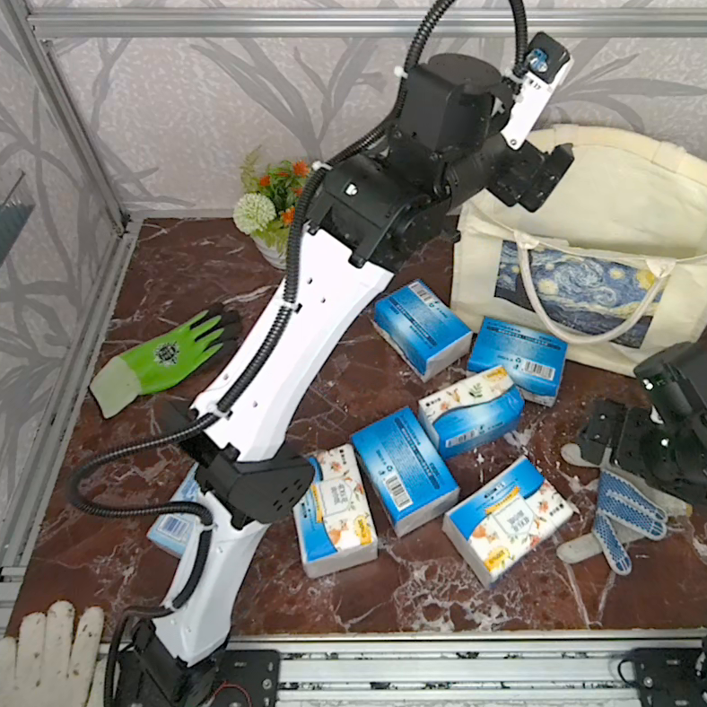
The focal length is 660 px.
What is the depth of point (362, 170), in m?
0.505
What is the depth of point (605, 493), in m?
0.879
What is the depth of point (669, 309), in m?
0.902
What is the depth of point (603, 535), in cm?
83.9
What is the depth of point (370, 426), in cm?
88.8
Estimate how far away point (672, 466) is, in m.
0.609
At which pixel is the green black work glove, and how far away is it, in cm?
(180, 355), 102.2 cm
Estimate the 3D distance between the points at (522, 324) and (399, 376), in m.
0.205
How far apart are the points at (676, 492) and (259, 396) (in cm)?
42.8
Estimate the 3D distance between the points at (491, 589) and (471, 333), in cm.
35.0
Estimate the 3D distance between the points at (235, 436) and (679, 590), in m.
0.634
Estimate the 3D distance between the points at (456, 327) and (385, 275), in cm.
51.2
